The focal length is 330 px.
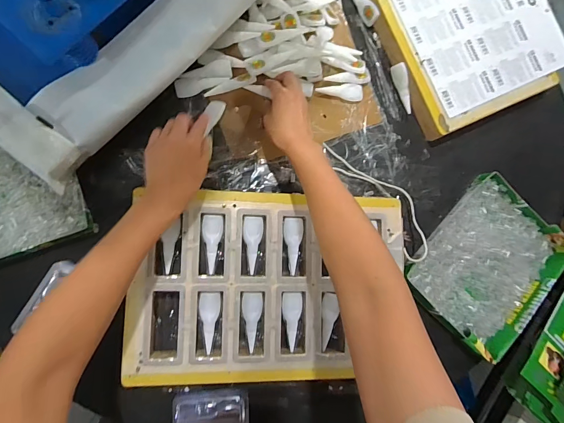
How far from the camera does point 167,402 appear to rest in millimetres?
481

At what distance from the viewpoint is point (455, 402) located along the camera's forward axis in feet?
0.894

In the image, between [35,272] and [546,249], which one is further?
[546,249]

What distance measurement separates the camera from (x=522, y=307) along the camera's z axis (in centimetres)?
59.6

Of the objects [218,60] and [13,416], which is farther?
[218,60]

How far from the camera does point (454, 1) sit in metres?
0.610

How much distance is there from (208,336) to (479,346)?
439 mm

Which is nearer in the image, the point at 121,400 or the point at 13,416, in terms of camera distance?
the point at 13,416

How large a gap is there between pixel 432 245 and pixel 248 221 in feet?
1.040

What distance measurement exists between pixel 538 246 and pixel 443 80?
342mm

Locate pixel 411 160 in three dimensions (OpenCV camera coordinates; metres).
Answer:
(0.228, -0.090, 0.604)

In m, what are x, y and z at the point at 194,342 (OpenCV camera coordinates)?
(-0.125, 0.187, 0.466)

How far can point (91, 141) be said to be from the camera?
1.420 ft

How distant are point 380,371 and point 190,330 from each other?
27.9 cm

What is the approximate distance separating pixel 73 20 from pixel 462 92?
59.6cm

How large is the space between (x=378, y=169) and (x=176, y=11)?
15.63 inches

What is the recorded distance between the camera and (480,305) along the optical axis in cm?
59.7

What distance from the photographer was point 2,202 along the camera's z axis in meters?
0.452

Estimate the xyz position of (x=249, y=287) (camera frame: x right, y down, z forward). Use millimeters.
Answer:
(-49, 113, 490)

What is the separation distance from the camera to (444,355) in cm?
63.2

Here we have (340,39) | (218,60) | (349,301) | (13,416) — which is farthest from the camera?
(340,39)

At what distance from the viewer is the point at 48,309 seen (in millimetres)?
294

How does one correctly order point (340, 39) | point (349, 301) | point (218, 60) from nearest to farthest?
point (349, 301) → point (218, 60) → point (340, 39)
